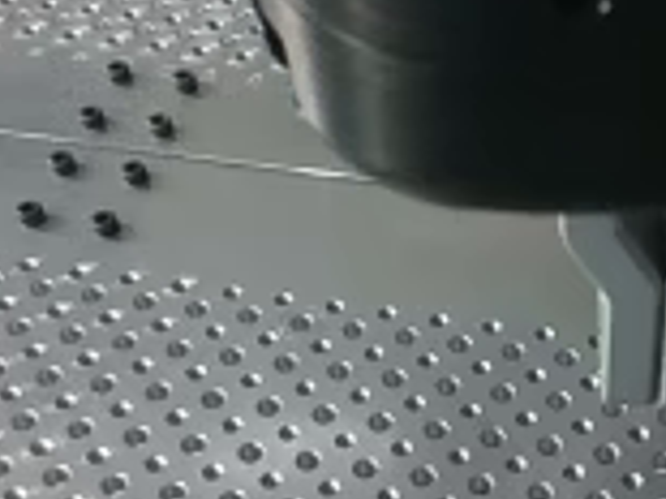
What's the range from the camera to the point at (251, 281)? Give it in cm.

around 51.1 cm

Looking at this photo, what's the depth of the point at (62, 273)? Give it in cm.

around 52.3 cm

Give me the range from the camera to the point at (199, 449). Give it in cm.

around 46.3 cm

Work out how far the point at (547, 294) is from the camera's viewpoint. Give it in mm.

around 491 mm

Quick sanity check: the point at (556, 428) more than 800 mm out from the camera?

nope

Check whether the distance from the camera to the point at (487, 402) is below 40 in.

yep

